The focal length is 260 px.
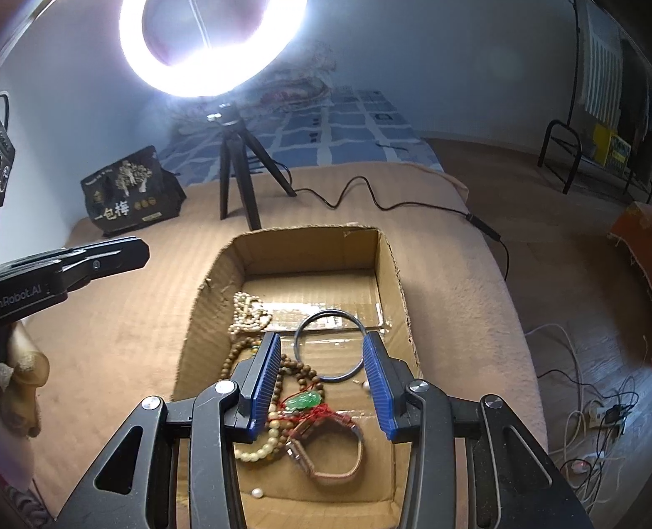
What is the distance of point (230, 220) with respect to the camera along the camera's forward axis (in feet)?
1.31

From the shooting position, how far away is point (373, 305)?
0.837ft

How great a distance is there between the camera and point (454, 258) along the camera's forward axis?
11.90 inches

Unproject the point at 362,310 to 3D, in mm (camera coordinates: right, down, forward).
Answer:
(36, 46, 253)

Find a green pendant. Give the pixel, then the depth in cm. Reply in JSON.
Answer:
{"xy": [303, 400], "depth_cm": 18.8}

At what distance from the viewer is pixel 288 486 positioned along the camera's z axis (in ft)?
0.48

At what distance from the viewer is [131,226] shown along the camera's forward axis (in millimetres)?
421

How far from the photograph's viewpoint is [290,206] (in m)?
0.41

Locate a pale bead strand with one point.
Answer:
[246, 314]

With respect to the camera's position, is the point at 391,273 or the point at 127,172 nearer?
the point at 391,273

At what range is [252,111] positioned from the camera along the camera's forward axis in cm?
89.5

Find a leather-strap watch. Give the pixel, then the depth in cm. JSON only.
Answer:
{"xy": [327, 457], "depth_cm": 16.2}

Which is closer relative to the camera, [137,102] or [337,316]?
[337,316]

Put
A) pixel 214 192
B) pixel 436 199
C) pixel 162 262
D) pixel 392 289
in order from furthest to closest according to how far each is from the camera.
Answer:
pixel 214 192, pixel 436 199, pixel 162 262, pixel 392 289

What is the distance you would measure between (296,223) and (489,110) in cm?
166.2

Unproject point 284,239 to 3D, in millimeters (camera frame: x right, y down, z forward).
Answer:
(-43, -26, 267)

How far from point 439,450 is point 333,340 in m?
0.19

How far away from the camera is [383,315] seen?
9.54 inches

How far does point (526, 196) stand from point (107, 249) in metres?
1.43

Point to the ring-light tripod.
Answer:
(244, 179)

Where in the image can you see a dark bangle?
[330,347]

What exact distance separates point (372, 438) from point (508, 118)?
1917mm

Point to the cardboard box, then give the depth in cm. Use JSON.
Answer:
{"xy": [389, 283], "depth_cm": 22.7}
